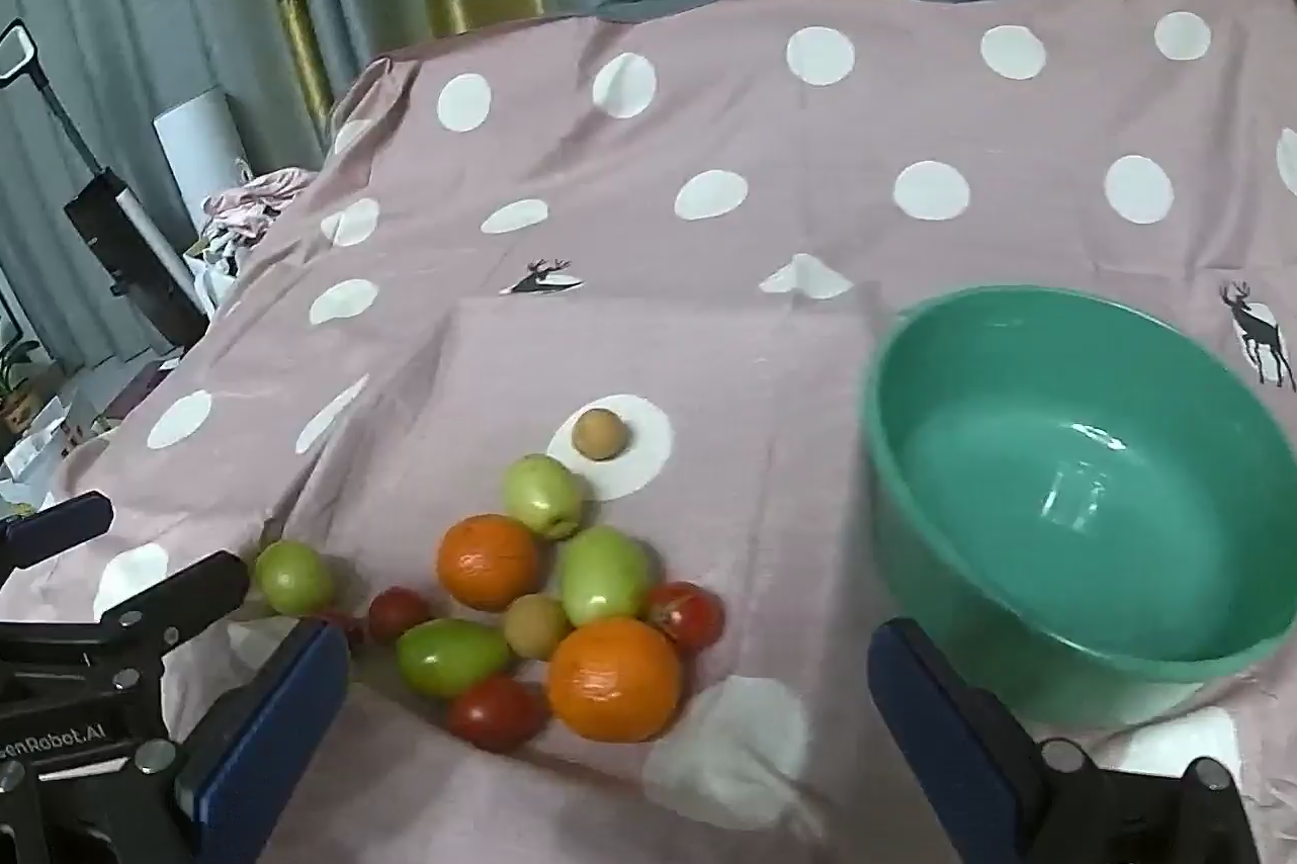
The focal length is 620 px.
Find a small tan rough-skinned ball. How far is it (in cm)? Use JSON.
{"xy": [536, 623], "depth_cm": 23.1}
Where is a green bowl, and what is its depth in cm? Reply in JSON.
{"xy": [1098, 518], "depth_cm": 22.9}
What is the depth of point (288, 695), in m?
0.082
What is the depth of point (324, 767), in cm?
18.6
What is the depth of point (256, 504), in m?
0.318
